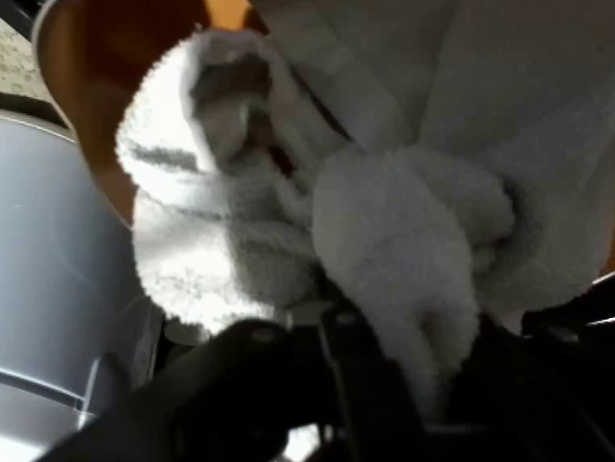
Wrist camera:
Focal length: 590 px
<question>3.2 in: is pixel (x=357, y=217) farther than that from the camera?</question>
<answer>Yep</answer>
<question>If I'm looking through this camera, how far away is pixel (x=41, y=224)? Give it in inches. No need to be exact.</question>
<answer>14 in</answer>
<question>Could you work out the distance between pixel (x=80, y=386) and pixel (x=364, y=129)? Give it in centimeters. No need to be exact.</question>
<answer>27 cm</answer>
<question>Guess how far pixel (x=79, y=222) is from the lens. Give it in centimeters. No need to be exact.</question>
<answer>39 cm</answer>
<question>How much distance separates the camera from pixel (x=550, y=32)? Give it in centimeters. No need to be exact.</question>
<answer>14 cm</answer>
